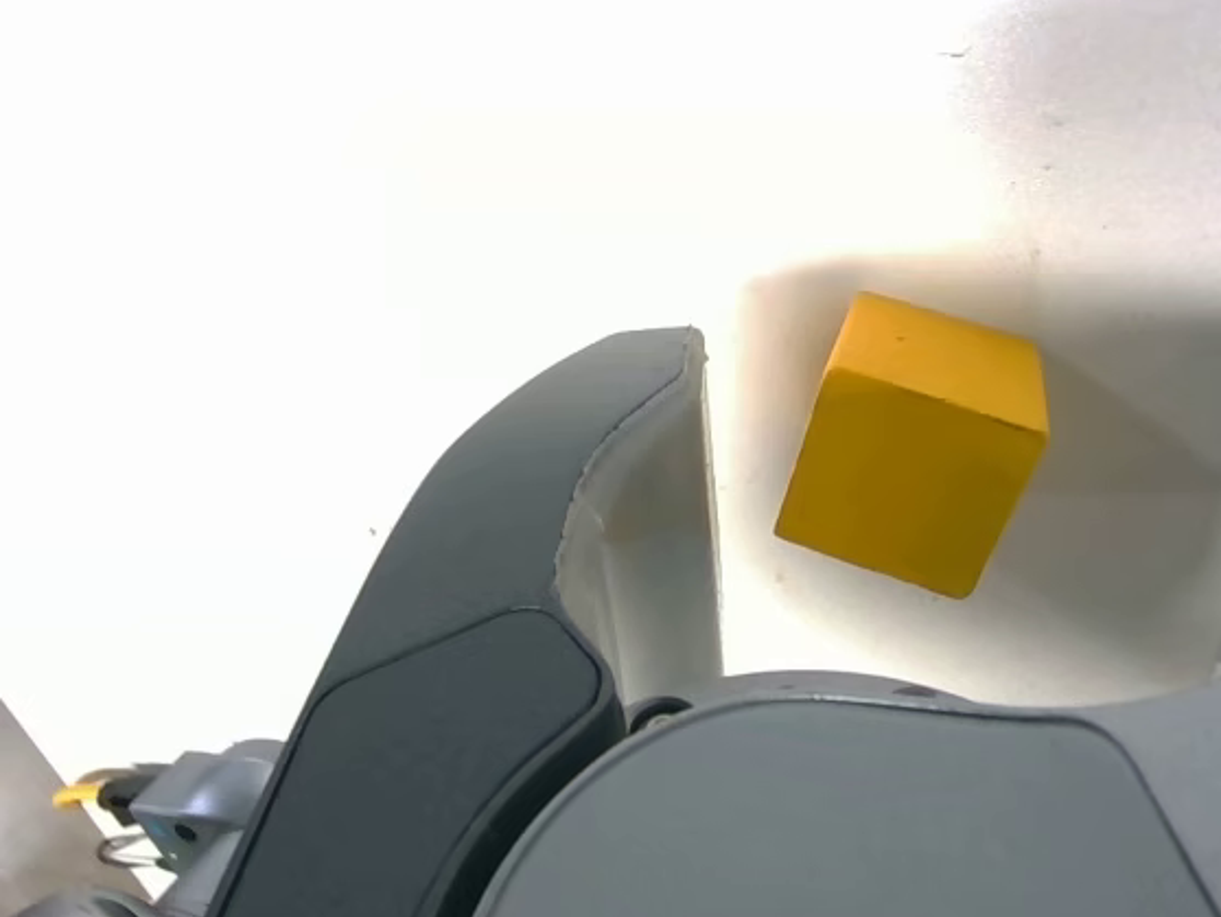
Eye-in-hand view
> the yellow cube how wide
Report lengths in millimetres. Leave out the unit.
39
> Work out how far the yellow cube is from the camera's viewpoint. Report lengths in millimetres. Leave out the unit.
152
